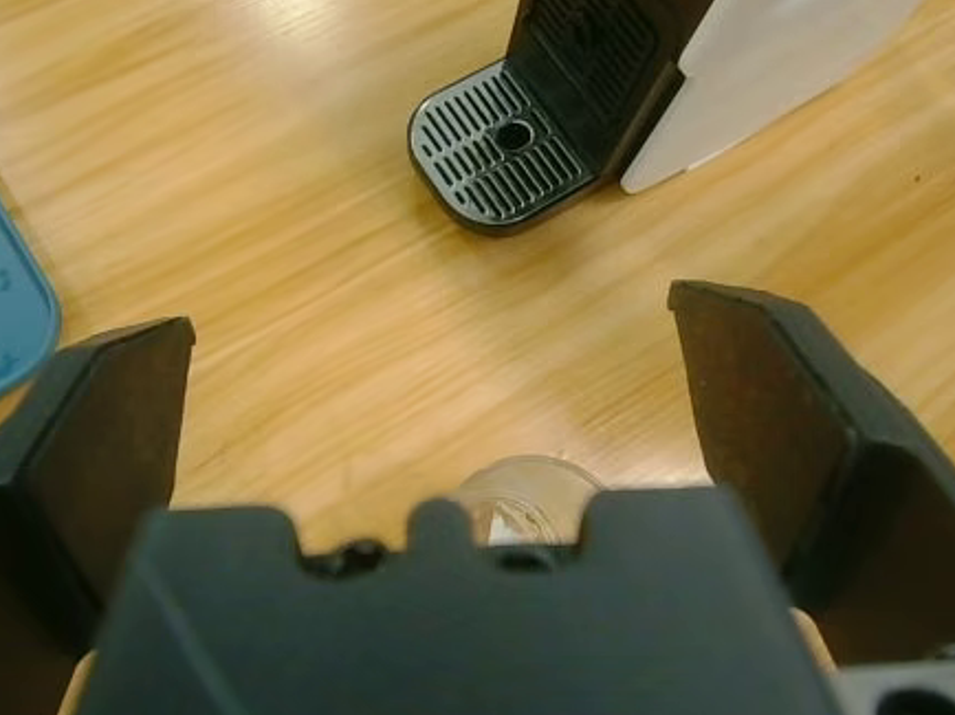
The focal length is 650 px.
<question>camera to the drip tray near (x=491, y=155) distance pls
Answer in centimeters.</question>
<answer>about 33.2 cm</answer>
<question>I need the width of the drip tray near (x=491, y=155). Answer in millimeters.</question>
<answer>about 85 mm</answer>
